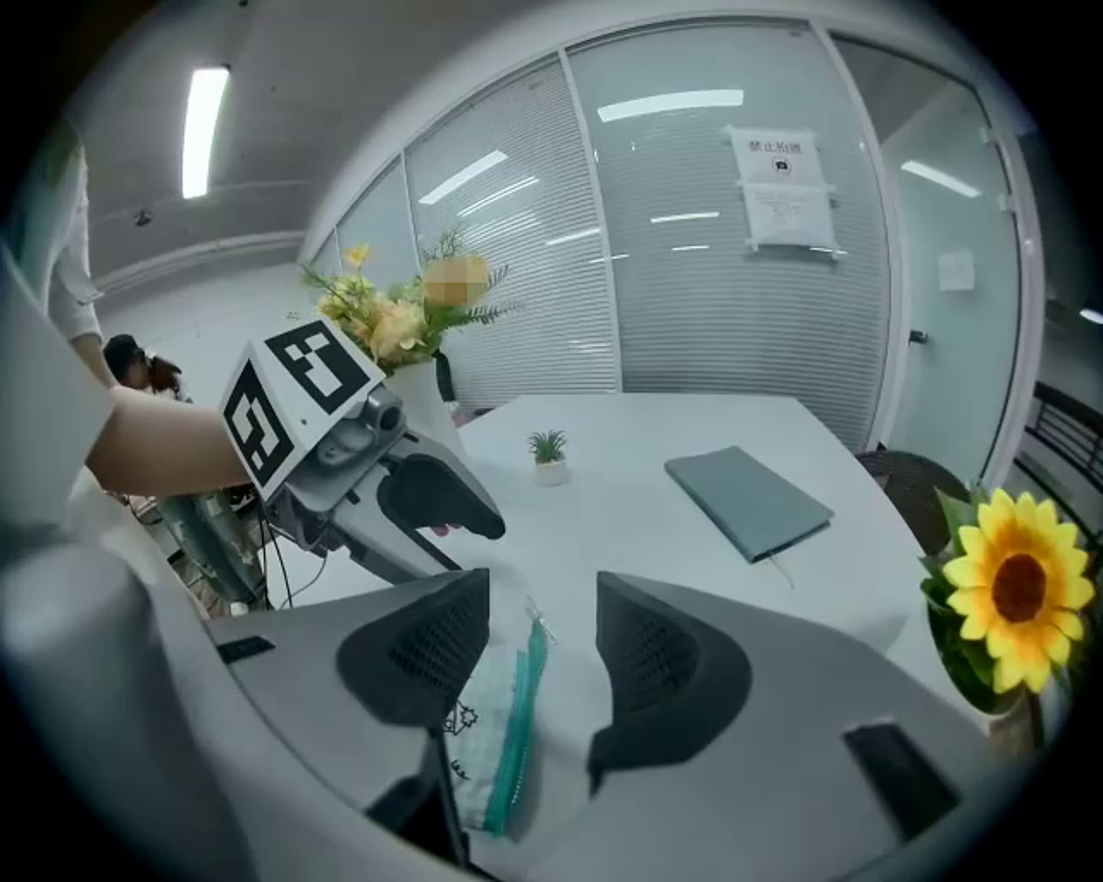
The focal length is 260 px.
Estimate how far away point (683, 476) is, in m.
0.370
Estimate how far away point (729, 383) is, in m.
0.886
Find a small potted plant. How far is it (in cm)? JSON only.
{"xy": [545, 445], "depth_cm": 41.8}
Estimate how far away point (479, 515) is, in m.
0.195
